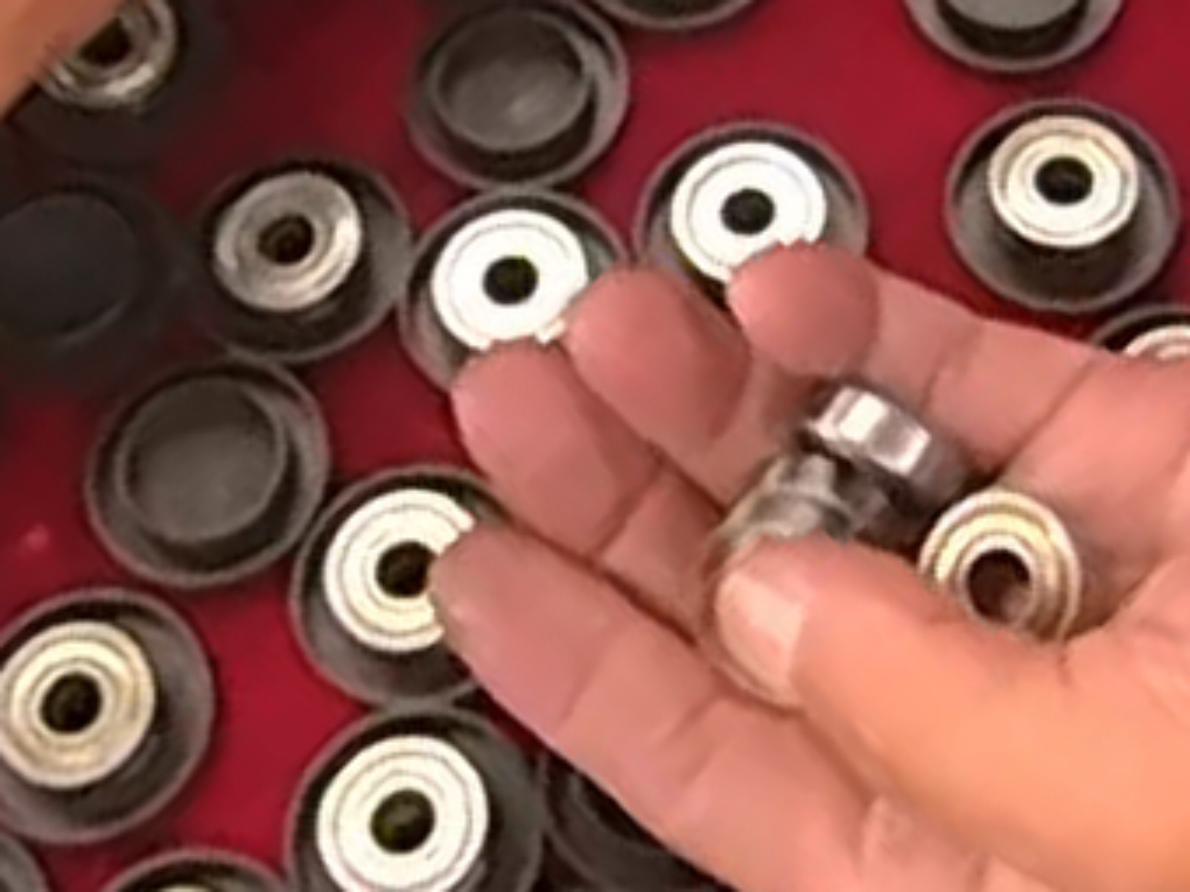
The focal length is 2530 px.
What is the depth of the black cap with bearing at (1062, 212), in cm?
37.1
